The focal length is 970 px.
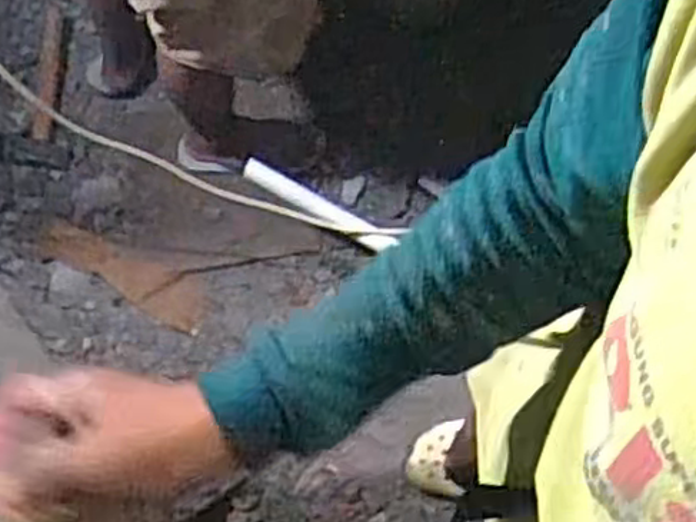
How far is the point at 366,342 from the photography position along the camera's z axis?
0.487 metres

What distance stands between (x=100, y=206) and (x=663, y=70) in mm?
1456

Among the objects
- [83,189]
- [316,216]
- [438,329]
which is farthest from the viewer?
[83,189]

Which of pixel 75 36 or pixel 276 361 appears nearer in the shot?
pixel 276 361

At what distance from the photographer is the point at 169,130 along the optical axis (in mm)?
1690

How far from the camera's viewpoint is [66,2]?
5.629 ft

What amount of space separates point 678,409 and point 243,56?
1082mm

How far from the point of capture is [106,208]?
5.434 ft

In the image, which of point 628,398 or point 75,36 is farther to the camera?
point 75,36

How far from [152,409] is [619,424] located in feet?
0.841

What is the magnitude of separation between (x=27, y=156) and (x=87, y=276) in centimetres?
24.8

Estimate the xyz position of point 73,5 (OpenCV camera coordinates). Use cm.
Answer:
(-48.7, -45.4, 171.7)

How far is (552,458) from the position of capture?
0.458 m

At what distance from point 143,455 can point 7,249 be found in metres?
1.214

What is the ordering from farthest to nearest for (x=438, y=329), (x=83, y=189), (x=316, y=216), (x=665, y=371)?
(x=83, y=189) > (x=316, y=216) > (x=438, y=329) > (x=665, y=371)

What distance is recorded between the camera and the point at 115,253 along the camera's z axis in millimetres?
1628

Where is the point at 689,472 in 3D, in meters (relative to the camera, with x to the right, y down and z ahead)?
(0.107, 0.066, 0.301)

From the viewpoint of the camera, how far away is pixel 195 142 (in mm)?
1697

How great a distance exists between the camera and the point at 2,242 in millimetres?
1625

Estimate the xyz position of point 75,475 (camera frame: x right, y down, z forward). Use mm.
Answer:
(-141, 110, 505)

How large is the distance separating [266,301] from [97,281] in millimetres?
286

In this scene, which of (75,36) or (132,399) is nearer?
(132,399)

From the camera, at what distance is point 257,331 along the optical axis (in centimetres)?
157.4
